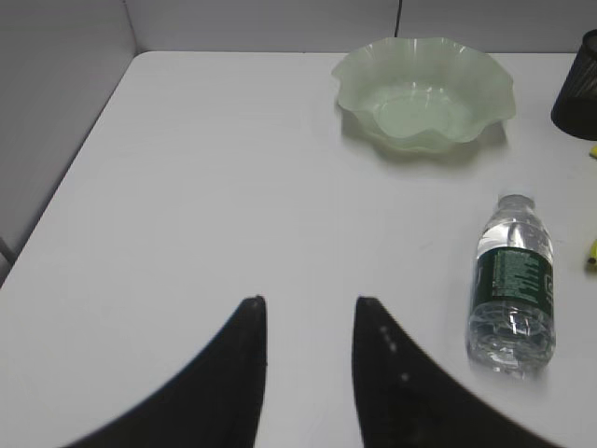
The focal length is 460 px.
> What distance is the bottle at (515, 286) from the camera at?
0.349 m.
